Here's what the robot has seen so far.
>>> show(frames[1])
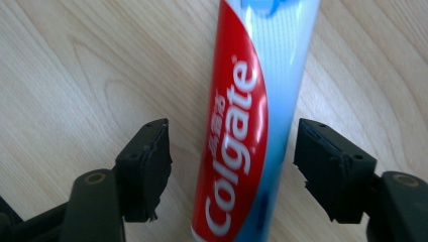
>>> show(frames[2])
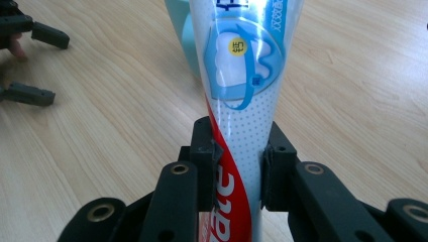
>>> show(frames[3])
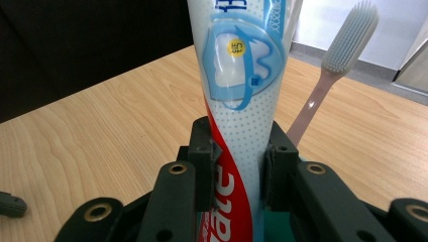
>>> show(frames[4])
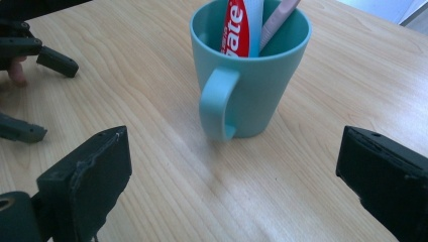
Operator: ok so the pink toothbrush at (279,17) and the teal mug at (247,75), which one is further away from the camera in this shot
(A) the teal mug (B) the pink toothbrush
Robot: (B) the pink toothbrush
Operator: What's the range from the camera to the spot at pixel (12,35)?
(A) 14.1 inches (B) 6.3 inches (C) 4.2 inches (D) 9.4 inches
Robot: (D) 9.4 inches
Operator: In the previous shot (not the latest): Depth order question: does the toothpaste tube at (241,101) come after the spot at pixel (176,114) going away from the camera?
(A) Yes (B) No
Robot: (B) No
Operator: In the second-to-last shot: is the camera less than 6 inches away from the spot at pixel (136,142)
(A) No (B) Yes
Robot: (A) No
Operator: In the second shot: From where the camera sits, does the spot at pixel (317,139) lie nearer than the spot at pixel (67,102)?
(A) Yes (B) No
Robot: (A) Yes
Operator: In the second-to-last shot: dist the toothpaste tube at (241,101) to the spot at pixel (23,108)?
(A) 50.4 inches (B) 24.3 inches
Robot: (A) 50.4 inches
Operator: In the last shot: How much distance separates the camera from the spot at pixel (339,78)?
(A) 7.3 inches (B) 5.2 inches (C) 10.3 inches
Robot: (C) 10.3 inches
